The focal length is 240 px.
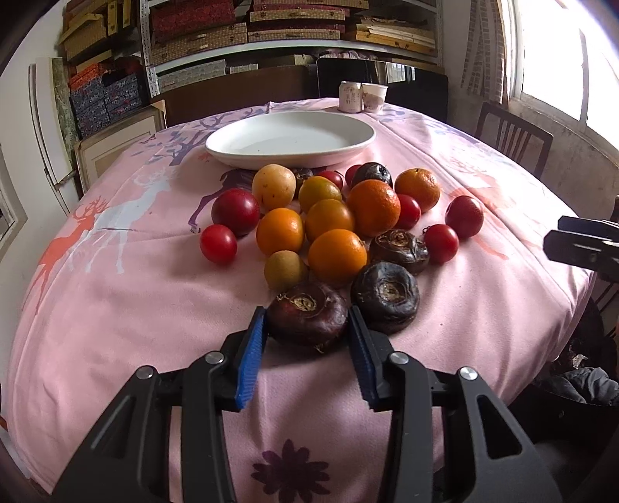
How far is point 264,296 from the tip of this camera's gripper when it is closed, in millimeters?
35

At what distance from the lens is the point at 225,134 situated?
35.1 cm

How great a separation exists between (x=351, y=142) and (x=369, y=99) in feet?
1.09

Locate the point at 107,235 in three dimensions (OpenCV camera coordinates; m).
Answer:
(-0.238, -0.023, 0.211)

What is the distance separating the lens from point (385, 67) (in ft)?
3.41

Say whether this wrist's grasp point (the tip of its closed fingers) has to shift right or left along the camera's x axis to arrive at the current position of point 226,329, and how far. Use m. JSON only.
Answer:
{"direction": "left", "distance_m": 0.048}

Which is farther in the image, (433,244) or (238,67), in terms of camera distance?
(238,67)

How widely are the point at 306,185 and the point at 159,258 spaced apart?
14.6 cm

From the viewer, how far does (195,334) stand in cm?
13.1

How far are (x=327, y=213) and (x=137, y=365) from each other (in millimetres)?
167

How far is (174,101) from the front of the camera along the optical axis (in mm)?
960

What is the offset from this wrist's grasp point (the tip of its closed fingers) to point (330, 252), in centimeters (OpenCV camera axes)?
(1.5, -3.7, 1.1)

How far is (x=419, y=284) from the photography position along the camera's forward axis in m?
0.15

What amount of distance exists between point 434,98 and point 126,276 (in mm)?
1810

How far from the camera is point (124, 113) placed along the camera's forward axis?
0.92 m

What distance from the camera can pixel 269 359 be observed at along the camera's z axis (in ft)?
0.38

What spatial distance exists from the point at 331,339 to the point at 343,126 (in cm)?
38.5

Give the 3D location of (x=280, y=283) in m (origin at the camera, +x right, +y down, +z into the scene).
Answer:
(-0.015, 0.017, 0.143)

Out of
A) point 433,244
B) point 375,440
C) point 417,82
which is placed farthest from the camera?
point 417,82

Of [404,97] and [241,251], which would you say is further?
[404,97]

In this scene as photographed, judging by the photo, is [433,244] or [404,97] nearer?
[433,244]

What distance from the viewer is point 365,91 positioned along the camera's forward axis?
52.4cm

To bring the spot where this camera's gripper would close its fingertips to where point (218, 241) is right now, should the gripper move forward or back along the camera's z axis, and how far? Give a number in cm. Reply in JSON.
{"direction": "forward", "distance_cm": 3.3}

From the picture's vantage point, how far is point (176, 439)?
74 mm

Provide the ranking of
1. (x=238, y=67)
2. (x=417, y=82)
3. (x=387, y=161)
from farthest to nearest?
1. (x=417, y=82)
2. (x=238, y=67)
3. (x=387, y=161)

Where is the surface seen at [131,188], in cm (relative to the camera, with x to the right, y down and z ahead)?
(-27.7, -10.5, 29.3)

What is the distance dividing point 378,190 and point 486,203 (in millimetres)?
175
